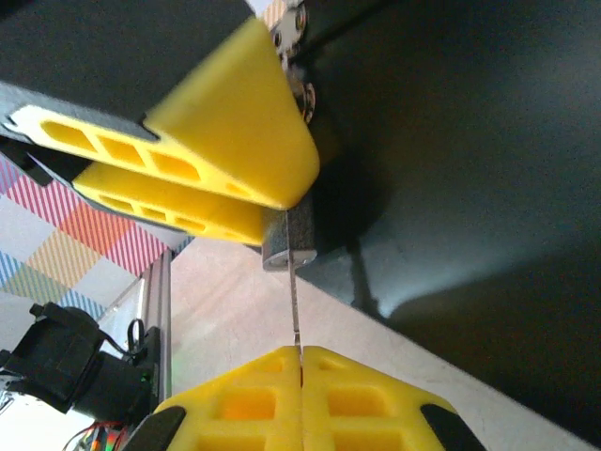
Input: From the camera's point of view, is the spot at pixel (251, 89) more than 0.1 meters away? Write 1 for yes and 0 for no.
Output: 0
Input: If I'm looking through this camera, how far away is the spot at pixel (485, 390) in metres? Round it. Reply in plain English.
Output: It's roughly 0.20 meters from the lens.
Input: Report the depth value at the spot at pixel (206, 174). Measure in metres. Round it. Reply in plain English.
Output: Approximately 0.08 meters.
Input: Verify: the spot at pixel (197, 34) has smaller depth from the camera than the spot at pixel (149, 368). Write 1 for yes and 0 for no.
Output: 1
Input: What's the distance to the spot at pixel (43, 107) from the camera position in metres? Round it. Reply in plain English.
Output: That's 0.07 meters.
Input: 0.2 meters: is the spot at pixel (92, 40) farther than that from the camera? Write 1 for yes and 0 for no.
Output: 0
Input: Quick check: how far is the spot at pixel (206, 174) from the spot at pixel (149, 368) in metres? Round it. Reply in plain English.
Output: It comes to 0.42 meters.
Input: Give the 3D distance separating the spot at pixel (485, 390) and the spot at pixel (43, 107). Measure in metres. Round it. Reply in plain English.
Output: Somewhere around 0.22 meters.
